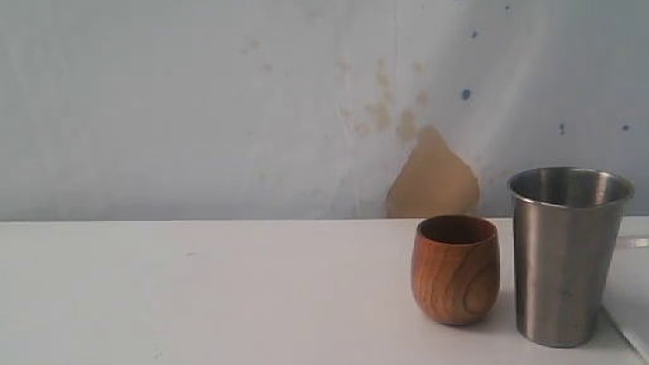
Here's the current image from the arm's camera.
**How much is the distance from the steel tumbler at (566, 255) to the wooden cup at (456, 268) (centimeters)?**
Approx. 8 centimeters

